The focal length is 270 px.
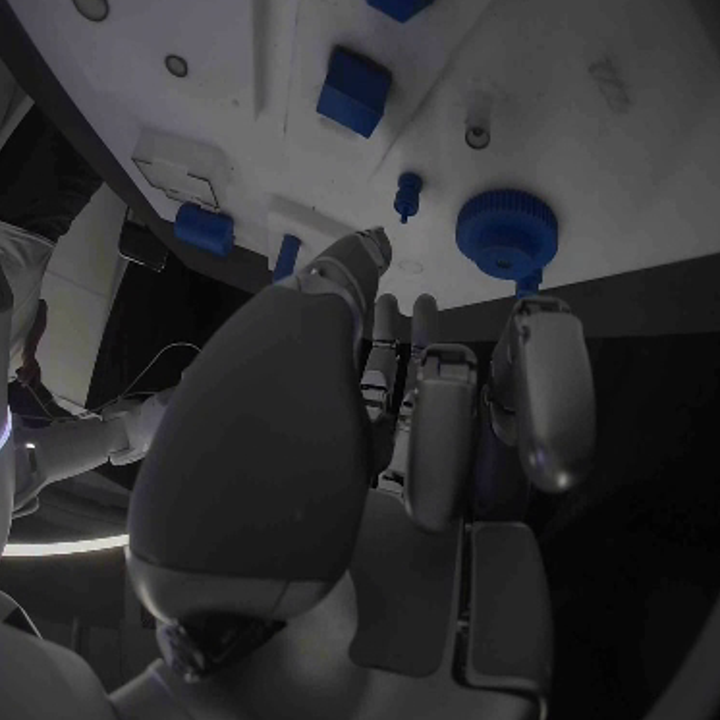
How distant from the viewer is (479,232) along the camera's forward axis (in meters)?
0.14

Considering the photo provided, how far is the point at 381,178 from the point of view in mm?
141

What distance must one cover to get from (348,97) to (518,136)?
7.4cm

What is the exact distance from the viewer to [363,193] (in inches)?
6.27

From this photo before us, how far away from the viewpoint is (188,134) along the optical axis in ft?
0.42

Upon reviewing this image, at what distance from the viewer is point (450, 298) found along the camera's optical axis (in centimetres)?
27.7

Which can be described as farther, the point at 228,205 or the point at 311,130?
the point at 228,205

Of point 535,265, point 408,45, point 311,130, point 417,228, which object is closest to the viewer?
point 408,45

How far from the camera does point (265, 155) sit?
0.468 ft

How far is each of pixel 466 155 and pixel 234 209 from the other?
216 millimetres

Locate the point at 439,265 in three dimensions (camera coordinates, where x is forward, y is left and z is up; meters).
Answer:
(0.219, -0.069, 0.064)

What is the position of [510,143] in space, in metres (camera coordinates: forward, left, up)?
(0.091, -0.069, 0.073)

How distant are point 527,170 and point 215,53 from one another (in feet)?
0.48

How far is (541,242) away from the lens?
12.3cm

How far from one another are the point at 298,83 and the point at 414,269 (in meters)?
0.18

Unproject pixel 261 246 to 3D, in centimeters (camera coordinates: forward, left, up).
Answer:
(29.8, 12.0, 11.2)

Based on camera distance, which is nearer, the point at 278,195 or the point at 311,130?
the point at 311,130

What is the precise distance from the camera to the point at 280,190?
17.7 cm

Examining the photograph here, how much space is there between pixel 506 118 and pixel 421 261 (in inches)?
5.61

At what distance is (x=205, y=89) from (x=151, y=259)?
171.7cm

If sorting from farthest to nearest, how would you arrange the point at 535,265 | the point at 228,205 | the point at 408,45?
1. the point at 228,205
2. the point at 535,265
3. the point at 408,45

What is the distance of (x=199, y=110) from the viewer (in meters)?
0.11

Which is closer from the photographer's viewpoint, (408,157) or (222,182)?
(408,157)
